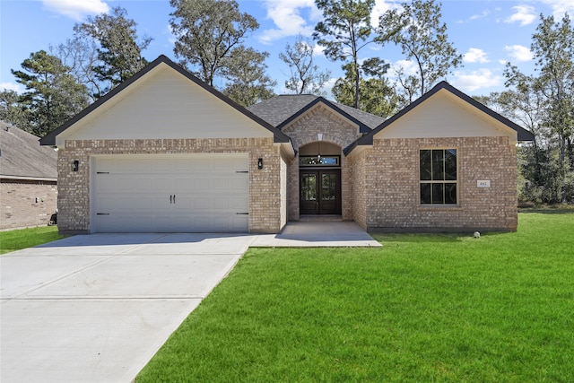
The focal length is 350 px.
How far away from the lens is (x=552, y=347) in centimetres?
331

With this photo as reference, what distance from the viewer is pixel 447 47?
30.9m

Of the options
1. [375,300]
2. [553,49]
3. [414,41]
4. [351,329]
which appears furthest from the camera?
[414,41]

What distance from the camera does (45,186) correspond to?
16.8 meters

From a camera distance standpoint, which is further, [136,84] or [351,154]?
[351,154]

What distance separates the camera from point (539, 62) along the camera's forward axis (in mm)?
26922

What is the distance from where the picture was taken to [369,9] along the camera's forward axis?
2997 cm

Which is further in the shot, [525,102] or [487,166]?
[525,102]

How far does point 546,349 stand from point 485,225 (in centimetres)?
898

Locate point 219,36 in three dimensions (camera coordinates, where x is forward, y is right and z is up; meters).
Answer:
(30.23, -5.92, 13.56)

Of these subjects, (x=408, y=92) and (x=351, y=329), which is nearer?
(x=351, y=329)

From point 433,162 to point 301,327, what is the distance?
9.44 meters

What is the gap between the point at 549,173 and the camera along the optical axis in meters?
26.3

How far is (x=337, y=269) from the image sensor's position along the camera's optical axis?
620 cm

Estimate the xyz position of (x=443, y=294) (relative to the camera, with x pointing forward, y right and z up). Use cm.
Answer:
(480, 217, -143)

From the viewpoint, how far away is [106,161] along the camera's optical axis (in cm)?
1162

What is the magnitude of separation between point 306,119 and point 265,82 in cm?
1856

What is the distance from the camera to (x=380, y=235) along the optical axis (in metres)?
10.7

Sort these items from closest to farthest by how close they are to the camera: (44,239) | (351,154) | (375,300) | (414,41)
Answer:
(375,300) < (44,239) < (351,154) < (414,41)

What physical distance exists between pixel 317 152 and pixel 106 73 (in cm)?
2626

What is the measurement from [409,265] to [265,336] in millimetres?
3940

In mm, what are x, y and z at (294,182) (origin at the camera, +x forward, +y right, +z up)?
(15648, 345, 406)

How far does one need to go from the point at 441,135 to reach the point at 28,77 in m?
38.8
